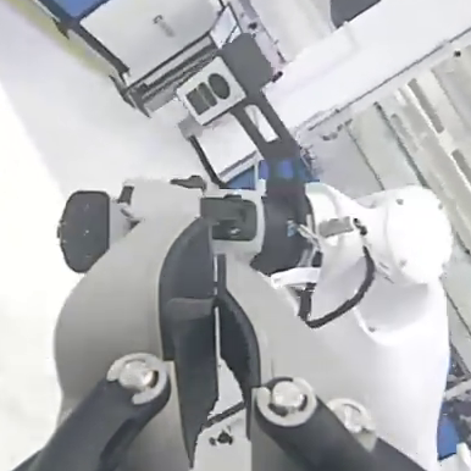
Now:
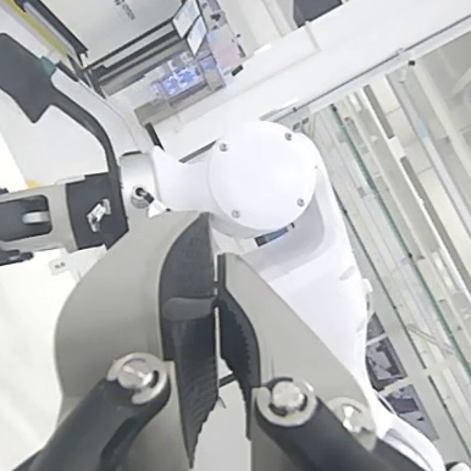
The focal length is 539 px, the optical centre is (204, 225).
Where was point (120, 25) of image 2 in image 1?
[159, 42]
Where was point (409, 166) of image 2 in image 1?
[462, 160]
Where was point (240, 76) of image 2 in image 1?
[280, 82]
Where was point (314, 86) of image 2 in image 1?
[355, 85]
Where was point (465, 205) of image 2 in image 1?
out of view
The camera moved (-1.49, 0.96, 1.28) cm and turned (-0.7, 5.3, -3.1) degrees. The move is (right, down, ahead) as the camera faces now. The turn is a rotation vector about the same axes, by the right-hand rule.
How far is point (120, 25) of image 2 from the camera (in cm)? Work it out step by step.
Match in image 1: (159, 42)
Lens distortion: small
Without the rotation = (159, 42) rotated by (0.7, -5.3, 3.1) degrees = (118, 29)
Parallax in y = 29 − 25 = 4 px, too small to triangulate
Estimated depth ≈ 266.5 cm
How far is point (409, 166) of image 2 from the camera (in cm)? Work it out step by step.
Match in image 1: (462, 160)
Lens distortion: small
Without the rotation = (462, 160) rotated by (0.7, -5.3, 3.1) degrees = (407, 168)
Parallax in x = 407 − 409 = -2 px, too small to triangulate
Estimated depth ≈ 402.5 cm
